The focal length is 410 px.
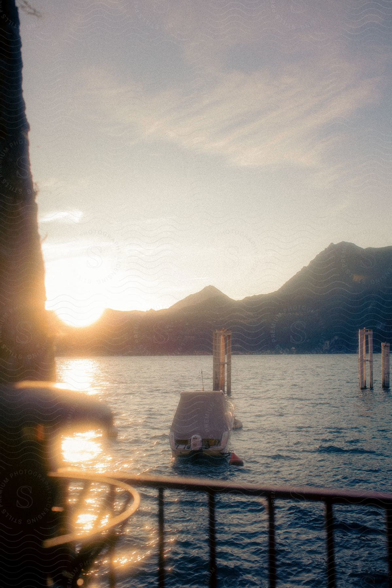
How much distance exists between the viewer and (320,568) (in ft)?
34.4

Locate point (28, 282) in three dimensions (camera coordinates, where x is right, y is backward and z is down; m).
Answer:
(-1.27, -3.11, -0.09)

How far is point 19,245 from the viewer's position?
3.07m

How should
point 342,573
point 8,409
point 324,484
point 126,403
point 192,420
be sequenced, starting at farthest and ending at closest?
point 126,403, point 192,420, point 324,484, point 342,573, point 8,409

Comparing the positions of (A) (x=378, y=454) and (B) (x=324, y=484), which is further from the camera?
(A) (x=378, y=454)

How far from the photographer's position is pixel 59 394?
3105 mm

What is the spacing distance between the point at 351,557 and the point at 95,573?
277 inches

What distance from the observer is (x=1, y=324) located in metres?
3.04

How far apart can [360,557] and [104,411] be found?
442 inches

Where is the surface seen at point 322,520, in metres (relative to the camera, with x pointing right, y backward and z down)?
(4.13, -13.28, 7.35)

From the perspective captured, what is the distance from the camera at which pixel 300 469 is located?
18.5 meters

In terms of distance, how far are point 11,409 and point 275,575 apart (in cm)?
214

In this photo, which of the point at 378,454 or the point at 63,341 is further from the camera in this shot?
the point at 378,454

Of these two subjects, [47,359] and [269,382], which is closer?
[47,359]

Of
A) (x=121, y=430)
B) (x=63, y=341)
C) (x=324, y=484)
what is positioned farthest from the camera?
(x=121, y=430)

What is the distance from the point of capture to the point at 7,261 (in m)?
3.02

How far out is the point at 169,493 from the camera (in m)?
16.4

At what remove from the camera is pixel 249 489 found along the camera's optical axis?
265 cm

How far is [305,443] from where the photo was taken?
2408 centimetres

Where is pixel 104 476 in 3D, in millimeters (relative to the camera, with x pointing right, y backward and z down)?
(-738, -3291, 1470)

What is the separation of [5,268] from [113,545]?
229 cm

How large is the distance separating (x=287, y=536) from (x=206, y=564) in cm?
286

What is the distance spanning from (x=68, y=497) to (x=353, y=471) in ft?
59.0
